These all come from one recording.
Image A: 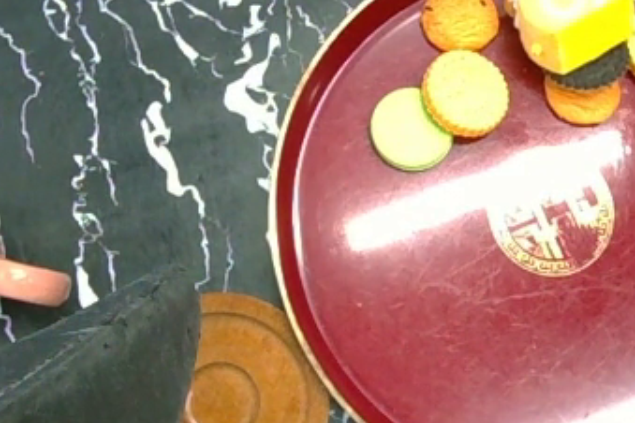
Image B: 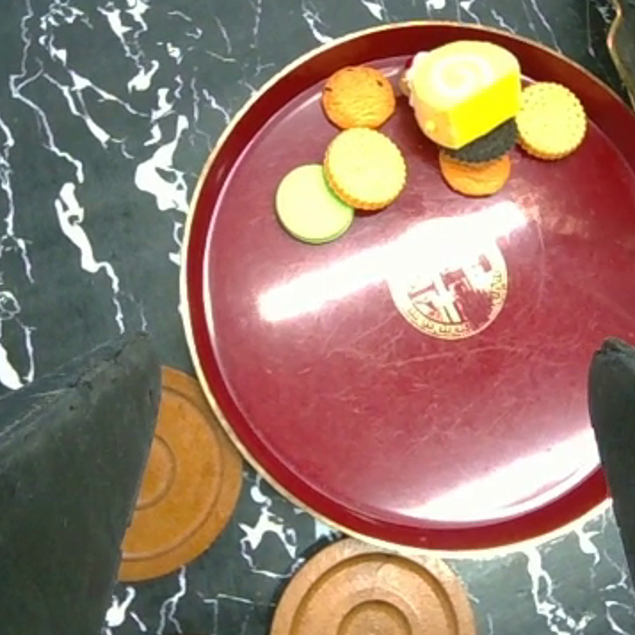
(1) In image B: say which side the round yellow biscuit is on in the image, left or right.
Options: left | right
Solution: right
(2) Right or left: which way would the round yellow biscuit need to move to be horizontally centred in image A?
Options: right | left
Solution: left
